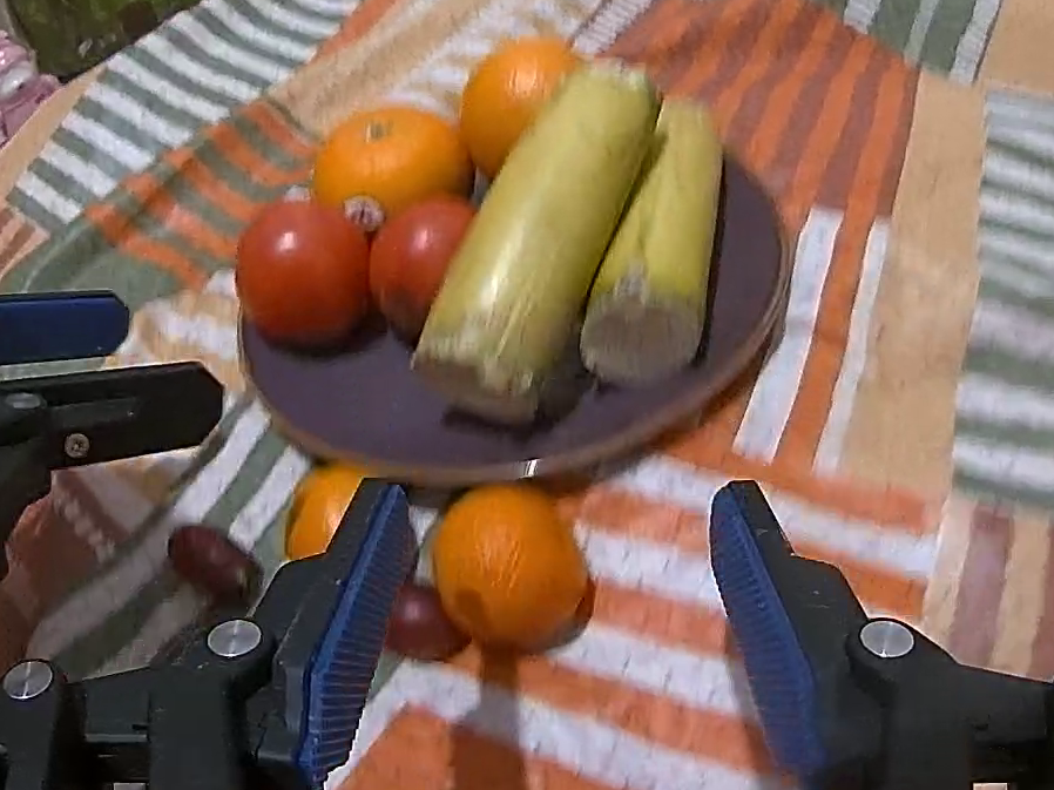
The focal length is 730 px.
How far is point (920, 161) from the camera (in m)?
0.258
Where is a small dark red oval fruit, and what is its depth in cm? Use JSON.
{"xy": [421, 629], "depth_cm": 16.1}
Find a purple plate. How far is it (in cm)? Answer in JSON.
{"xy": [356, 406], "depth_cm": 21.8}
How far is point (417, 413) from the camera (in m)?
0.216
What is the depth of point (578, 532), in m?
0.182
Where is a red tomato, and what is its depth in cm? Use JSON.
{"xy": [304, 290], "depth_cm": 22.0}
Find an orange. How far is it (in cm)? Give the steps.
Position in the image: (506, 560)
Endpoints: (439, 594), (575, 542)
Size in the image = sqrt((575 - 439)**2 + (594 - 542)**2) = 146 px
Real size ~ 3.3 cm
Distance from the camera = focal length * real size / size in the image = 730 * 3.3 / 146 = 16.5 cm
